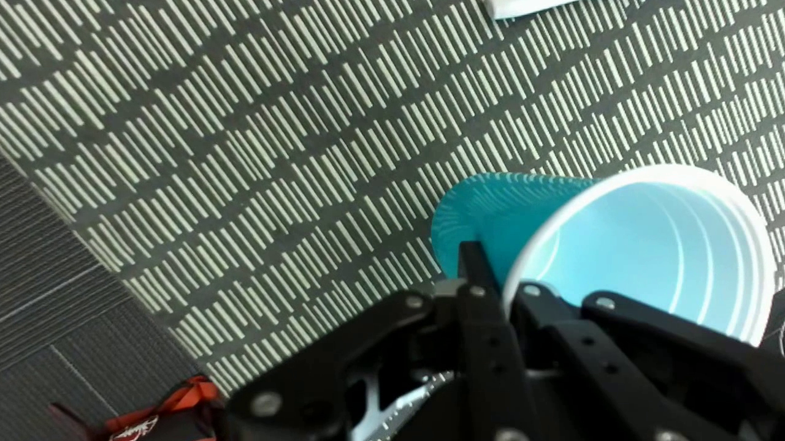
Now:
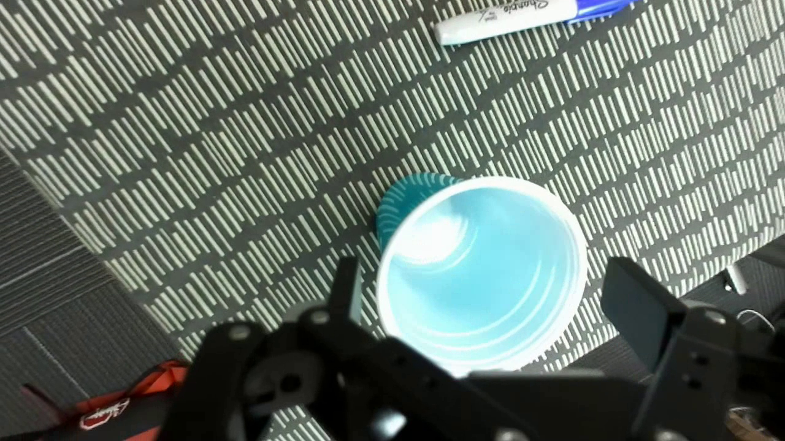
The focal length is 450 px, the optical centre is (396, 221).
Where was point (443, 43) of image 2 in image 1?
[495, 17]
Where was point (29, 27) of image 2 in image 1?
[32, 19]
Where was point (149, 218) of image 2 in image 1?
[170, 230]
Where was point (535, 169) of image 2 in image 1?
[602, 158]
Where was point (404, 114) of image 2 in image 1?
[452, 101]
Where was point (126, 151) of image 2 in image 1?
[142, 156]
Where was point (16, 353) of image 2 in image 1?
[45, 371]
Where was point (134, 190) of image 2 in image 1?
[153, 200]
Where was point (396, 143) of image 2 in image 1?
[444, 135]
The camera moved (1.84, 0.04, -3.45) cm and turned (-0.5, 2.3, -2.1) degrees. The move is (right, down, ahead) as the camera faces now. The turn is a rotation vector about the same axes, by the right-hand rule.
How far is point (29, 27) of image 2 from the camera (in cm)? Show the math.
In image 1: (32, 19)
Lens distortion: small
Corrected for the turn = (32, 19) rotated by (0.5, -2.3, 2.1) degrees = (8, -7)
Disparity in y = -7 - 27 = -34 px
Pixels from centre = -7 - 221 = -228 px
Depth = (focal length · move down - pixels from centre · move ahead) / disparity = (450 · 0.04 - (-228) · (-3.45)) / (-34) = (18 - 786.6) / (-34) = -768.6 / (-34) = 22.6 cm
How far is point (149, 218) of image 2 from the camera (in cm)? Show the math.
In image 1: (170, 230)
Lens distortion: small
Corrected for the turn = (170, 230) rotated by (0.5, -2.3, 2.1) degrees = (147, 217)
Disparity in x = 147 - 149 = -2 px, too small to triangulate
Depth by eye ≈ 26.5 cm
